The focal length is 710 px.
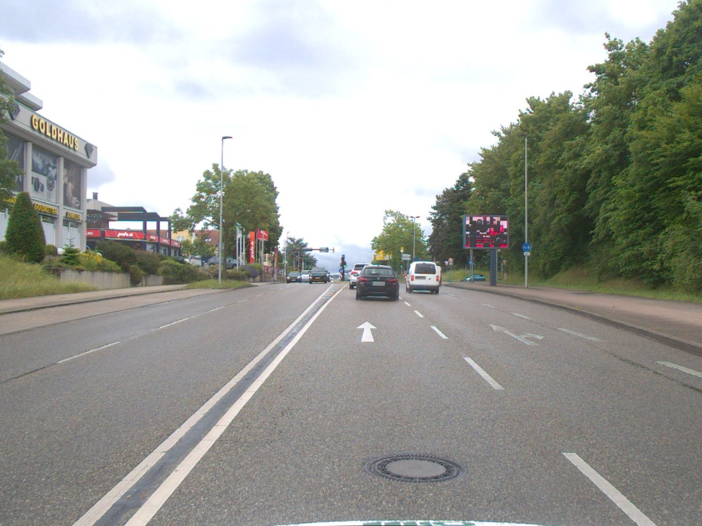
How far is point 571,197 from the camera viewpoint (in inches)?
1806

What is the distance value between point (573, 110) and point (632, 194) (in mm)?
14130

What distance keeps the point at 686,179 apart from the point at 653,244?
391 centimetres

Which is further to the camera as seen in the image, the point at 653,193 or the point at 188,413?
the point at 653,193

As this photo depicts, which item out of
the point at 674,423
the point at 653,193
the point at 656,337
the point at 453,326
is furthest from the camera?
the point at 653,193

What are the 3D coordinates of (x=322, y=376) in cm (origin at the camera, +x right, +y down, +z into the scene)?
(-39, 149, 982)

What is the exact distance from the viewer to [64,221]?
173 feet

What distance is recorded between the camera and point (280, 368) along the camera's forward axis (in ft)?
33.9

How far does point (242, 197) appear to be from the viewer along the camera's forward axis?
53.0 metres

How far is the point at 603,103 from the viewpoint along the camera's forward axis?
1705 inches

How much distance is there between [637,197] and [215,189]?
2988cm

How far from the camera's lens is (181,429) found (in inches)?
261

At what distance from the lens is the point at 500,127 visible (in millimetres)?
71659

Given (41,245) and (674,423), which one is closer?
(674,423)

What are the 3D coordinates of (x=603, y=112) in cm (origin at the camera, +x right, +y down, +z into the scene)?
(1537, -873, 4235)

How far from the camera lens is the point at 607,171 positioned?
41655mm

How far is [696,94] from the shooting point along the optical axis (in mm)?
32253

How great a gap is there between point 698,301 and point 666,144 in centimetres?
877

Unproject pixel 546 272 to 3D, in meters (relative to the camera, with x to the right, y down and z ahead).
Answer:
(17.02, 0.80, 61.03)

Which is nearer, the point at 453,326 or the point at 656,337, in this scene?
the point at 656,337

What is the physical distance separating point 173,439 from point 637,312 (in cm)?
1844

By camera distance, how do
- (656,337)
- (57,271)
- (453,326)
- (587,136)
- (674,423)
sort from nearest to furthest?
(674,423) < (656,337) < (453,326) < (57,271) < (587,136)

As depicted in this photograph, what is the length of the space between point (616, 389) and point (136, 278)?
4577cm
